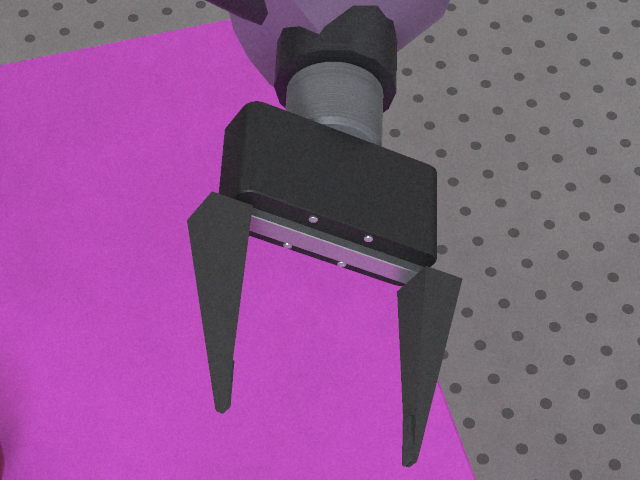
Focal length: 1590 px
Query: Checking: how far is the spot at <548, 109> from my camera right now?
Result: 2.10 m
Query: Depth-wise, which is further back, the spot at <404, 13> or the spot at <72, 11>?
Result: The spot at <72, 11>
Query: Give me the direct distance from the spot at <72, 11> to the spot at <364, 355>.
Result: 1.23 m
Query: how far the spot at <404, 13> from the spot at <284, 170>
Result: 0.15 m
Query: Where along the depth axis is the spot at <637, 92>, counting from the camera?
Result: 2.12 m
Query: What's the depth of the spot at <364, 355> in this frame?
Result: 1.08 m
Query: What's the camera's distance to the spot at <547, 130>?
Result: 2.08 m
